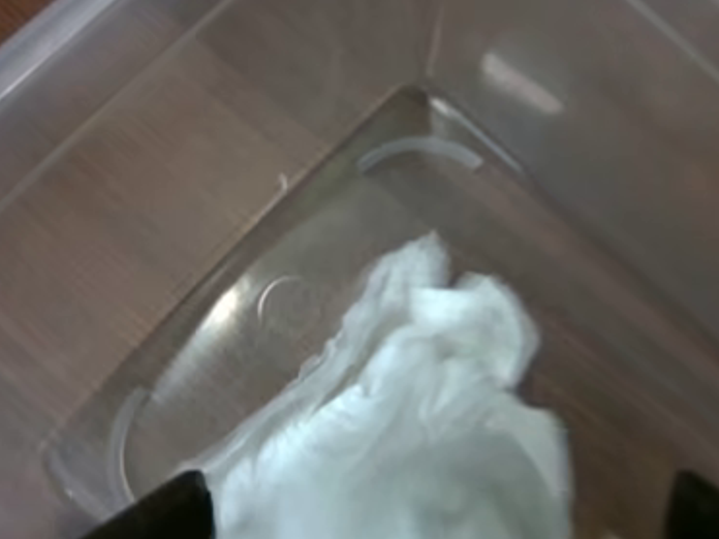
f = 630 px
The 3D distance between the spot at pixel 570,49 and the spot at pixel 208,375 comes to 13 centimetres.
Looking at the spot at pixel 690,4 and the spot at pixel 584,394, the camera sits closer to the spot at pixel 690,4.
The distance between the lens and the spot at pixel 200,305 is 19 centimetres.
